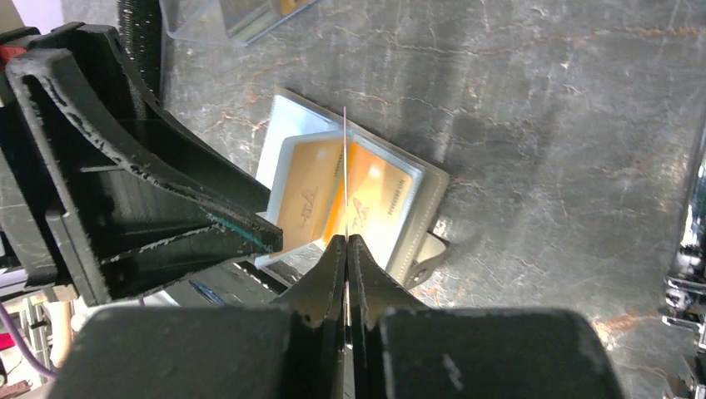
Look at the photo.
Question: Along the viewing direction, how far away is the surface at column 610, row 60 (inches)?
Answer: The surface at column 610, row 60 lies at roughly 6 inches from the camera.

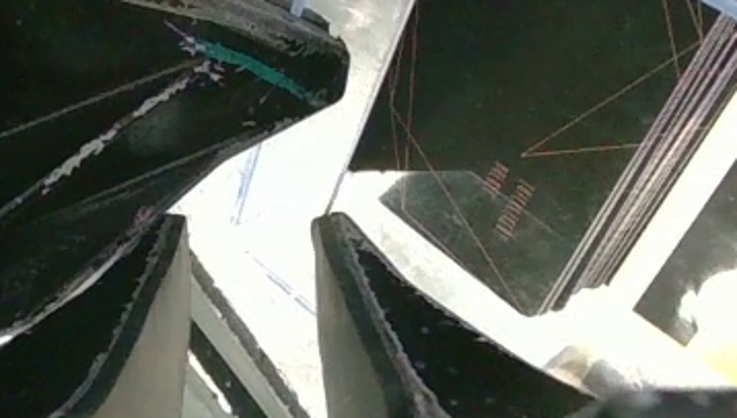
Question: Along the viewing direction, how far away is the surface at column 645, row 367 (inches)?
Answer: The surface at column 645, row 367 lies at roughly 8 inches from the camera.

